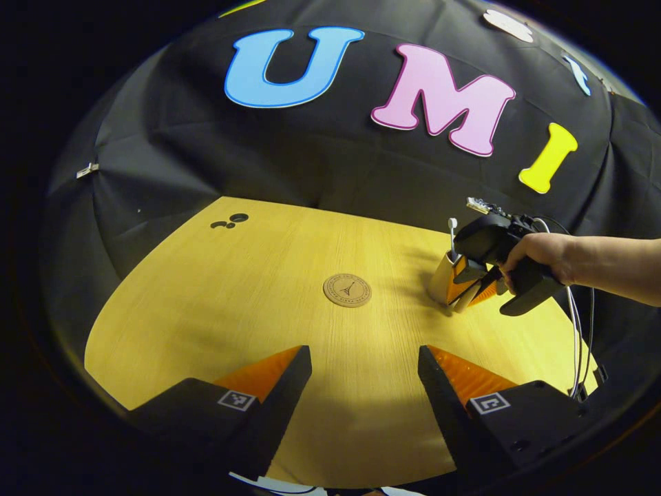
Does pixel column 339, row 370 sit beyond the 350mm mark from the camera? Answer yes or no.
no
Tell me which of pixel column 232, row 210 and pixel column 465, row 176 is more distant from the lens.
pixel column 232, row 210
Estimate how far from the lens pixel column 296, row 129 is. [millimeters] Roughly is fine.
about 473mm
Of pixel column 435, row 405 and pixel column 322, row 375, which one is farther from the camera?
pixel column 322, row 375
